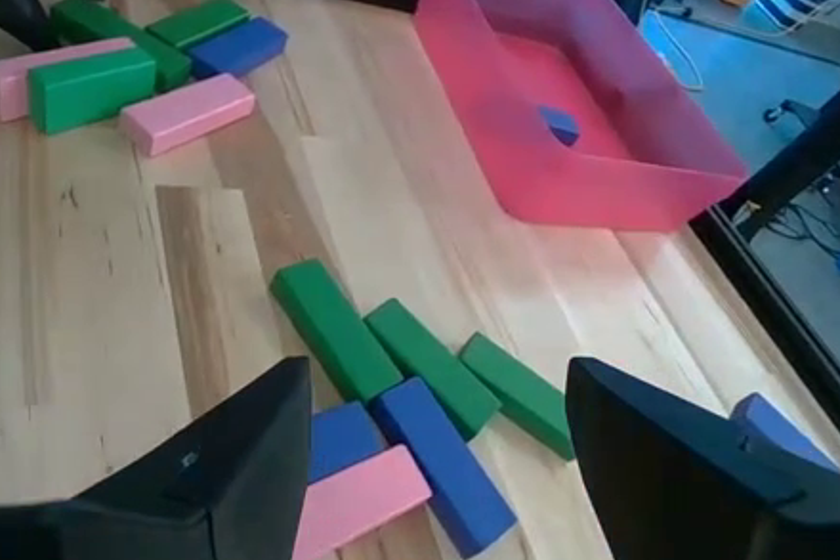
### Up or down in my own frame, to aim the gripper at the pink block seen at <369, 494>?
Down

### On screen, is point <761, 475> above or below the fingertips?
Below

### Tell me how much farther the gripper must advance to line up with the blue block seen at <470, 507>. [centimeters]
About 10.7 cm

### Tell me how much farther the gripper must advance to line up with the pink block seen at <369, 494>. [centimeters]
About 9.8 cm

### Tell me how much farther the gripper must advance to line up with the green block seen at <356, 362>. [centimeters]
About 14.8 cm

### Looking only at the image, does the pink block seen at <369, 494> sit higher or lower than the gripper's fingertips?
Lower

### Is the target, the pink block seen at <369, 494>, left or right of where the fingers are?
Left

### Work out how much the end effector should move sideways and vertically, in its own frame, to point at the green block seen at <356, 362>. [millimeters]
Left 29 mm; down 76 mm

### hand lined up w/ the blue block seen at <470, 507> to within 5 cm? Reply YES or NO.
NO

